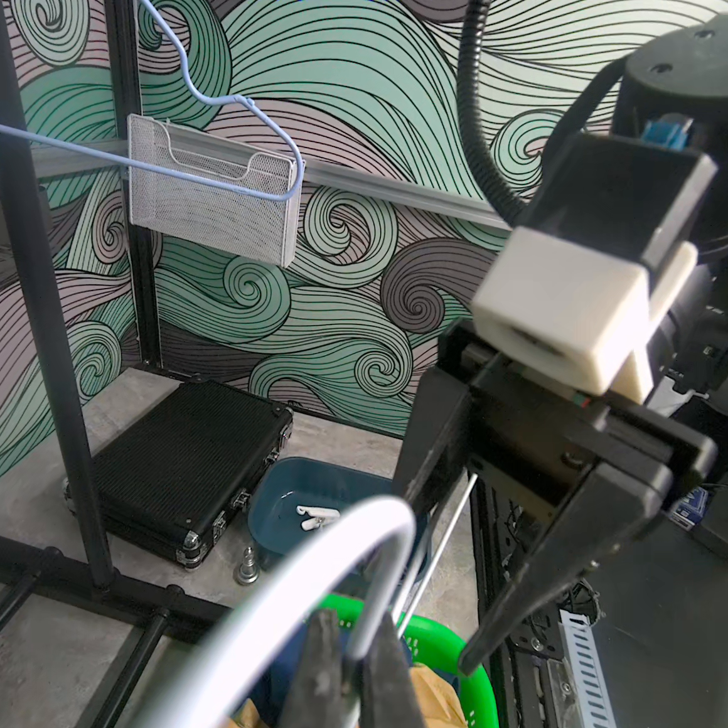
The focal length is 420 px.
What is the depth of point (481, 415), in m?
0.178
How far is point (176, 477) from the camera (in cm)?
58.8
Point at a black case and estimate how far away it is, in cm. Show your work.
Position in the image: (182, 469)
Opposite edges: (131, 541), (231, 387)
Size in the image = sqrt((231 - 131)^2 + (541 - 387)^2) = 184 px
Actual size: about 28.5 cm
Depth = focal length * actual size / size in the image = 420 * 28.5 / 184 = 65.1 cm
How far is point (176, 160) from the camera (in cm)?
65.5
